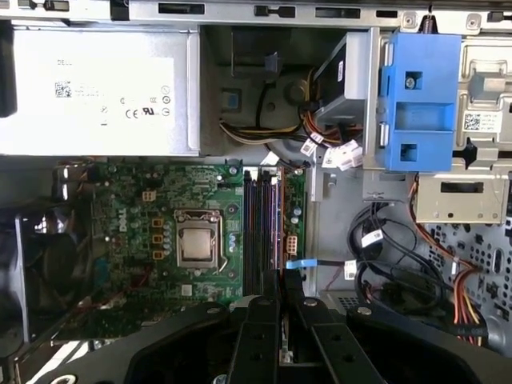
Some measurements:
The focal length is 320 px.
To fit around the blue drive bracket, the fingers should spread 4.6 centimetres.
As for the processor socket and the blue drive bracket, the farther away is the processor socket.
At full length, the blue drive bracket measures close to 8.2 centimetres.
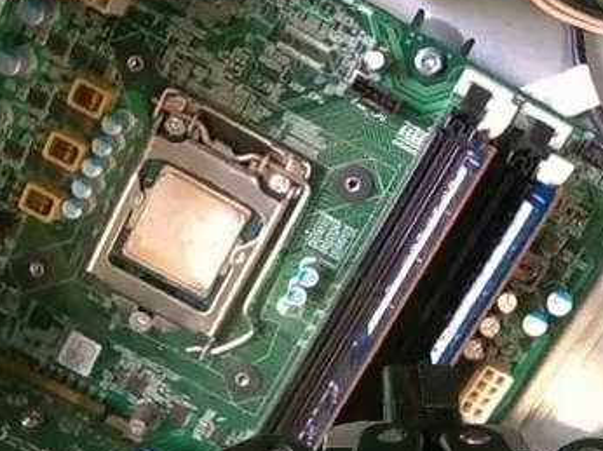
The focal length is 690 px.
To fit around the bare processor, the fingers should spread 3.2 centimetres.
